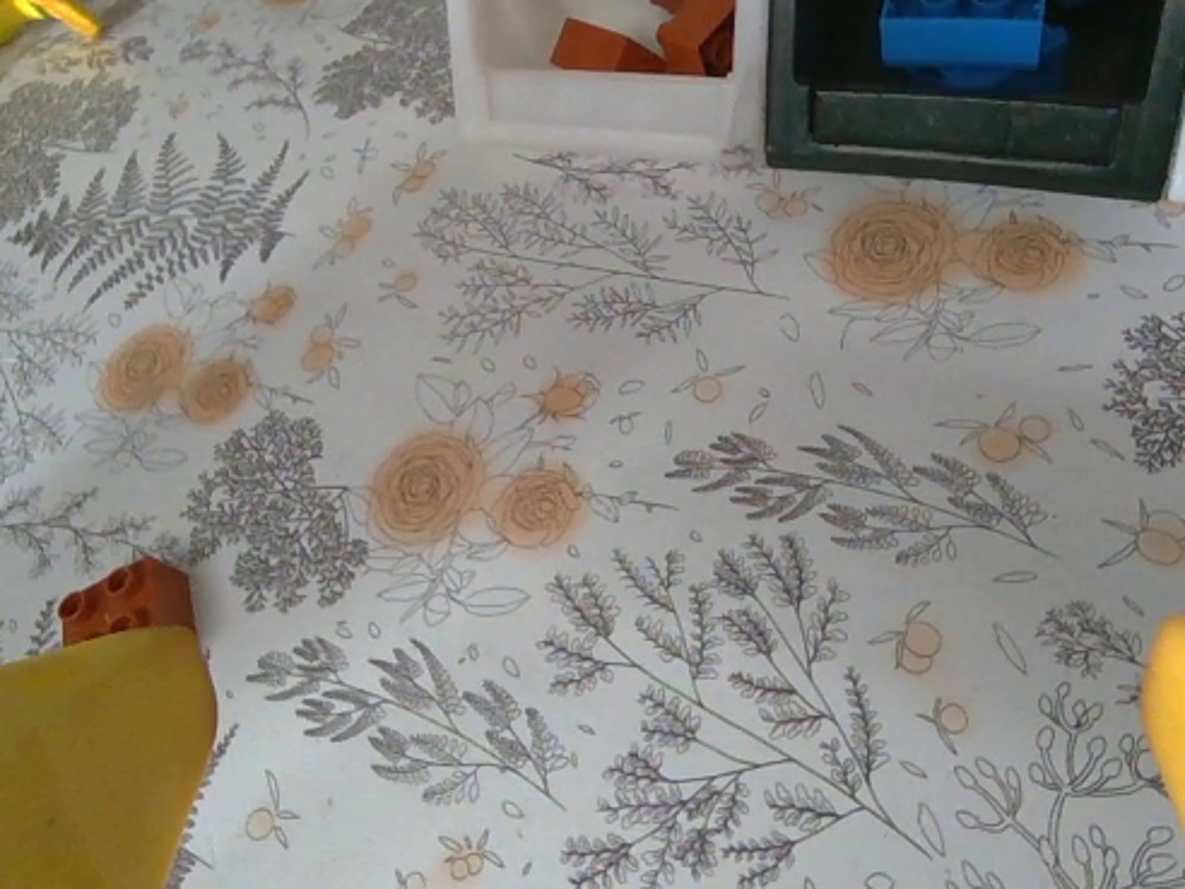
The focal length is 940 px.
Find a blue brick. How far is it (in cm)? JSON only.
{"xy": [957, 10], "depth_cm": 29.1}
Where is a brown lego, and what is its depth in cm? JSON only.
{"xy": [143, 591], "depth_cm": 29.1}
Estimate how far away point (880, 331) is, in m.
0.30
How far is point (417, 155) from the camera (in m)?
0.40
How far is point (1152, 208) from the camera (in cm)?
29.8
